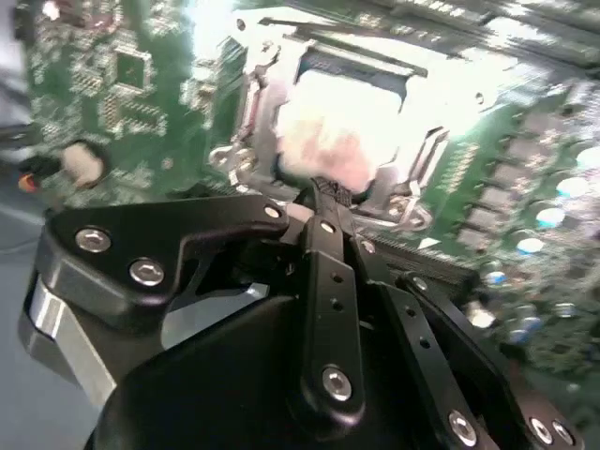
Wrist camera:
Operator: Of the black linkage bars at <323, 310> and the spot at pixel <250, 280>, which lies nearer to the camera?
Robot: the black linkage bars at <323, 310>
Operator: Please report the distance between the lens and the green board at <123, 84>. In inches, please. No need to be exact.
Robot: 7 in
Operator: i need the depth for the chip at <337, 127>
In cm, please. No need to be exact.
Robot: 15 cm
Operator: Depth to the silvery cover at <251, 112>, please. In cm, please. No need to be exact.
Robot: 16 cm
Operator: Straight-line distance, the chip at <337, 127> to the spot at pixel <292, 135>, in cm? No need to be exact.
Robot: 2 cm
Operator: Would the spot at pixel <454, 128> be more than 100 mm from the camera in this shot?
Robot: yes
